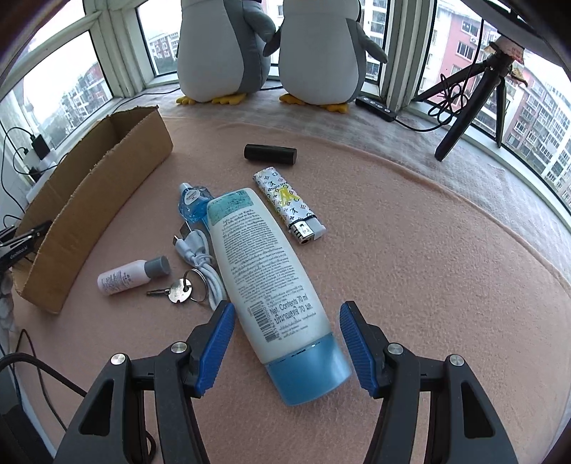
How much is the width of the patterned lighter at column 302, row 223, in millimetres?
Just about 22 millimetres.
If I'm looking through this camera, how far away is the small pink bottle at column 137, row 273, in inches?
5.5 inches.
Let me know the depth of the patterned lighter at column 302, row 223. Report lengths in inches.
Somewhere near 6.4 inches.
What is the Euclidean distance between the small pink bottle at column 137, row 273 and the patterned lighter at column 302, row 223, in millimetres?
They're about 133 millimetres apart.
